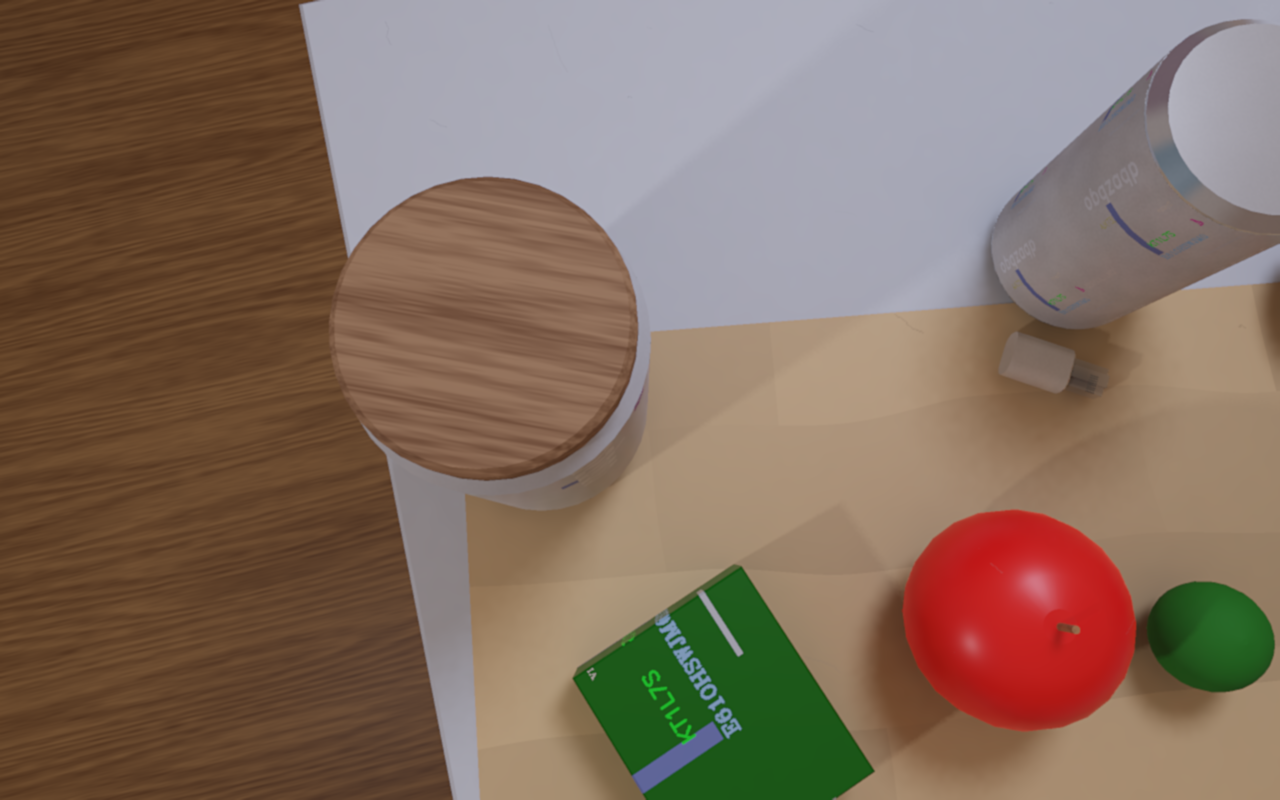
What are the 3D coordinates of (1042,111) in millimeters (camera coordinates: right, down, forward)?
(174, -125, 382)

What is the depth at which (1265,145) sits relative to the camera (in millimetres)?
249

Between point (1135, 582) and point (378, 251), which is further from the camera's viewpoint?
point (1135, 582)

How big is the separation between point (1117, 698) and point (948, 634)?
4.13 inches

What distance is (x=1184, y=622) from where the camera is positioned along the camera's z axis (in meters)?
0.317

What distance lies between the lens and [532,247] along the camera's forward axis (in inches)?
8.70

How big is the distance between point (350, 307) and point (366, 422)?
0.095 feet

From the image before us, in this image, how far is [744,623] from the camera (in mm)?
318

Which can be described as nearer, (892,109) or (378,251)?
(378,251)

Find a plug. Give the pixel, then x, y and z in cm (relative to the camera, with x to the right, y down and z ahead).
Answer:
(1050, 367), at (16.3, -1.3, 35.1)

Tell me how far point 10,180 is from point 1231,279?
1387 mm

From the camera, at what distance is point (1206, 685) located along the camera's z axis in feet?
1.038

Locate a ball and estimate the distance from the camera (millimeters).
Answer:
[1210,636], 310 millimeters

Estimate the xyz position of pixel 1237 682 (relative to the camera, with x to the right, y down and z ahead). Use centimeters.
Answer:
(21.1, 10.0, 31.1)

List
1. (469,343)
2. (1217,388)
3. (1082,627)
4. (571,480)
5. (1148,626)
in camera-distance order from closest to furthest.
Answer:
(469,343)
(571,480)
(1082,627)
(1148,626)
(1217,388)

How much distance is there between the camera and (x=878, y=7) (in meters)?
0.389

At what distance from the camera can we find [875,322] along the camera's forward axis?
14.42 inches

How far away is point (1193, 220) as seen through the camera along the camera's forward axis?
0.255 m

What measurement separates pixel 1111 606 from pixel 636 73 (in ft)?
0.910
